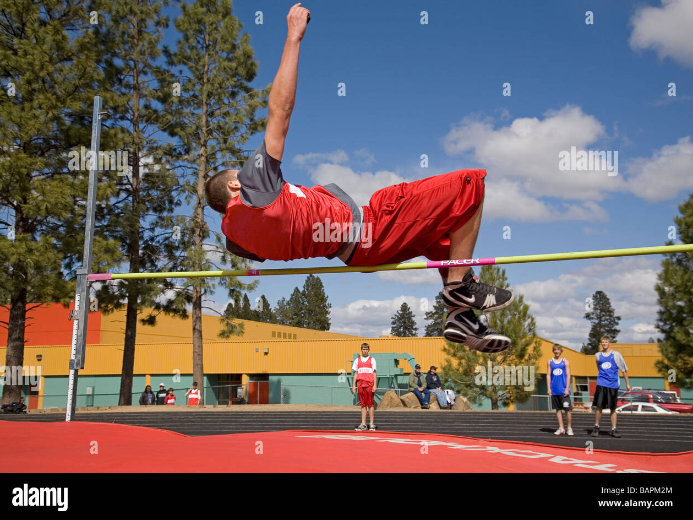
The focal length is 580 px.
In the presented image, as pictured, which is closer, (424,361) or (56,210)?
(56,210)

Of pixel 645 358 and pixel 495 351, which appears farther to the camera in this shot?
pixel 645 358

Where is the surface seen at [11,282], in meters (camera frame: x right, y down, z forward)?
(-7.19, 0.49, 12.44)

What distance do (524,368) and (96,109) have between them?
47.3ft

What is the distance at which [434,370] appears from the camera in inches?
618

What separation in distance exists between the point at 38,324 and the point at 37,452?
3480 cm

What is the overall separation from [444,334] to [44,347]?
31.6 meters

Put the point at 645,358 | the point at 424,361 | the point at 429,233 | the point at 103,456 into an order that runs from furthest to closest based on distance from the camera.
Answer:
the point at 645,358
the point at 424,361
the point at 429,233
the point at 103,456

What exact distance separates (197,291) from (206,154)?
4028mm

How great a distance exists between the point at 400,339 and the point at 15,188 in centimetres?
1836

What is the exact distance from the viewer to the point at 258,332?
125 ft

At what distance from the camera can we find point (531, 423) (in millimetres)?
10764

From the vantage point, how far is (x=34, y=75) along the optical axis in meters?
13.3

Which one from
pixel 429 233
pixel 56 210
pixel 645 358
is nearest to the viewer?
pixel 429 233

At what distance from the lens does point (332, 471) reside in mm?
2343

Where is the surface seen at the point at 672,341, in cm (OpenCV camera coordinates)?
(933, 234, 1673)

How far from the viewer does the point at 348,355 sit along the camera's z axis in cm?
2782

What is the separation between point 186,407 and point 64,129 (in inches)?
281

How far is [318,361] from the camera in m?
28.5

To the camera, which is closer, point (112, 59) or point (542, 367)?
point (112, 59)

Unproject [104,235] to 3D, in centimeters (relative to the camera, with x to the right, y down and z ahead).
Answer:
(-621, -63, 1489)

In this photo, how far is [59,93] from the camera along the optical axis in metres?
13.7

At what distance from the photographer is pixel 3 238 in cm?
1244
